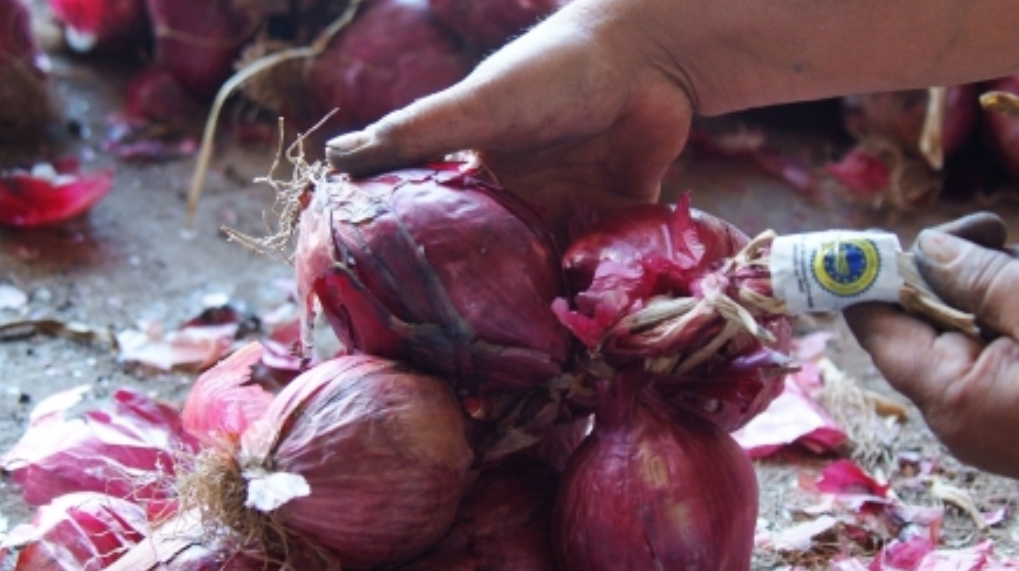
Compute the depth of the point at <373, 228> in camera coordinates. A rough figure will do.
59 centimetres, roughly.
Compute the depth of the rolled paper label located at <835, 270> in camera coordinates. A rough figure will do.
55 centimetres, roughly.
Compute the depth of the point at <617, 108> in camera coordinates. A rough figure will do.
68 centimetres, roughly.
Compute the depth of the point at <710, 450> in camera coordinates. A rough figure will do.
59 centimetres, roughly.
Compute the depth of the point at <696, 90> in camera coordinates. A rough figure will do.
70 centimetres, roughly.
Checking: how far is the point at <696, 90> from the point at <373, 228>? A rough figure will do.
Looks like 17 centimetres.
